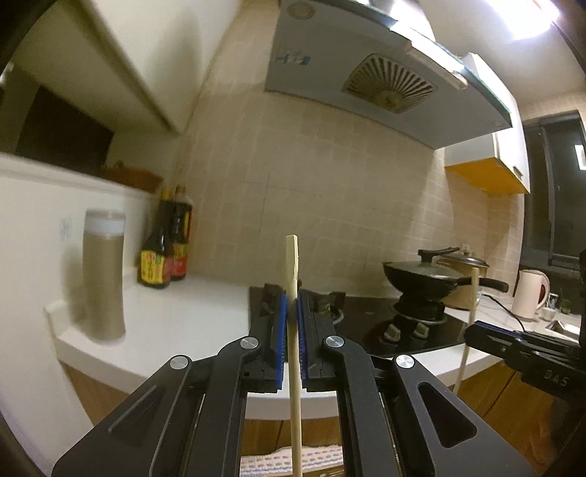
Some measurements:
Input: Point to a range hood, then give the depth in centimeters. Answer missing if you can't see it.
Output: <385, 84>, 59.5 cm
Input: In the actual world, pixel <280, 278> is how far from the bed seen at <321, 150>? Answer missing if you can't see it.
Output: missing
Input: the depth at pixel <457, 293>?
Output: 77.8 cm
